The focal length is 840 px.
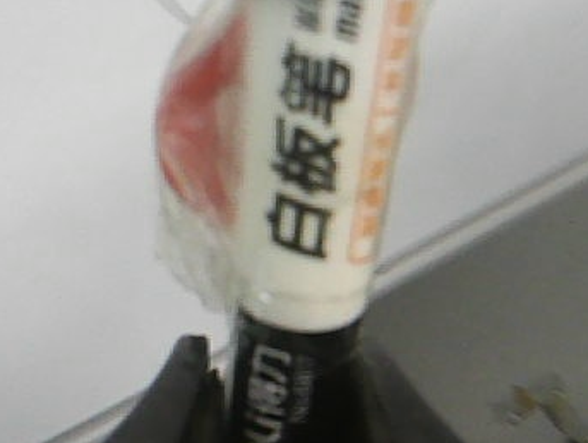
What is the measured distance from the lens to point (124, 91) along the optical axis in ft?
1.03

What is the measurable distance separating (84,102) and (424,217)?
7.18 inches

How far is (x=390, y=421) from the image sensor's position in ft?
0.29

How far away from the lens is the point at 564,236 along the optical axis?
1.20 m

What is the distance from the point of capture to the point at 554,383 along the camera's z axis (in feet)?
3.68

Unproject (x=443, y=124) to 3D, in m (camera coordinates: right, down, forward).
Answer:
(0.069, -0.045, 0.391)

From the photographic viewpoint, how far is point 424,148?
39.4 cm

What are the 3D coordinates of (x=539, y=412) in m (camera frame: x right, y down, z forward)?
(0.318, 0.248, 1.105)

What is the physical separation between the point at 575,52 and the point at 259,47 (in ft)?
1.19

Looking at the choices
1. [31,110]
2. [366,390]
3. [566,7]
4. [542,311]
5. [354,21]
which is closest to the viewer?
[354,21]

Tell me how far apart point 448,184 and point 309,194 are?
34.1cm

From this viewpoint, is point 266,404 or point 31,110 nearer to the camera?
point 266,404

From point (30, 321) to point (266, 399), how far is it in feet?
0.91

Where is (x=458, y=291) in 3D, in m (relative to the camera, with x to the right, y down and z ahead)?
(0.227, 0.096, 1.166)

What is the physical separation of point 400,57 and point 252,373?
1.60 inches

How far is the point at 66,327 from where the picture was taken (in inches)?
14.20

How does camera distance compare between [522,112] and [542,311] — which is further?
[542,311]

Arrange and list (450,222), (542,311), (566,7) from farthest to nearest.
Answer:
(542,311) → (450,222) → (566,7)

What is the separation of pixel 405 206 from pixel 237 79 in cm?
33.5

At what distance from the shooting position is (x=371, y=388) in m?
0.10

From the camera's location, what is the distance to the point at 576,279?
117.7 centimetres

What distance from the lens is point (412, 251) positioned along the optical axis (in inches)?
16.79

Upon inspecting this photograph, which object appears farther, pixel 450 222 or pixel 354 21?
pixel 450 222
